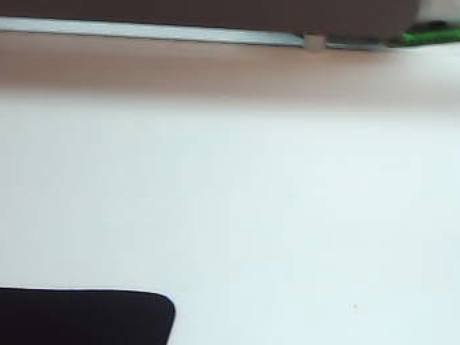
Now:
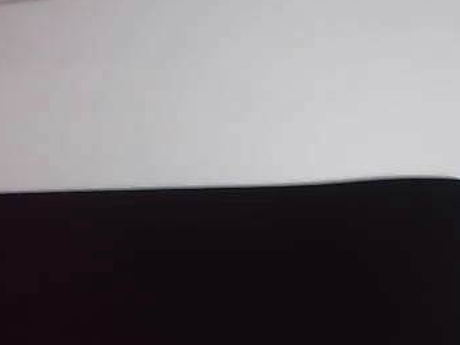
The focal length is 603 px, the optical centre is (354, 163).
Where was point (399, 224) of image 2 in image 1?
[108, 322]
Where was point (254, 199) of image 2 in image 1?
[4, 297]
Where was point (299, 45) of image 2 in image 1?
[67, 188]
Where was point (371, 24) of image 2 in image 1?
[125, 180]
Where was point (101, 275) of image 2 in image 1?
out of view
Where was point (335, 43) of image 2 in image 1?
[95, 190]
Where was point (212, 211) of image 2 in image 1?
out of view
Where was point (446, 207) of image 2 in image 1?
[142, 312]
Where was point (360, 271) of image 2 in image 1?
out of view
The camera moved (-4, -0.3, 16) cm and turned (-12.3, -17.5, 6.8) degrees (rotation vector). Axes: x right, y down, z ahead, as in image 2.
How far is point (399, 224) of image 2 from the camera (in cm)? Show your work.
Match in image 1: (108, 322)
Lens distortion: small
Without the rotation = (108, 322) rotated by (12.3, 17.5, -6.8) degrees = (320, 197)
Parallax in x = 320 - 399 = -79 px
Pixels from centre = 320 - 354 = -34 px
Depth = (focal length × move right - pixels from centre × move ahead) / parallax = (603 × (-4) - (-34) × 16) / (-79) = (-2412 - (-544)) / (-79) = -1868 / (-79) = 23.6 cm
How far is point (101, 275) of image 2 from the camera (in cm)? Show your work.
Match in image 1: out of view, so can't triangulate
Depth by eye ≈ 27.1 cm
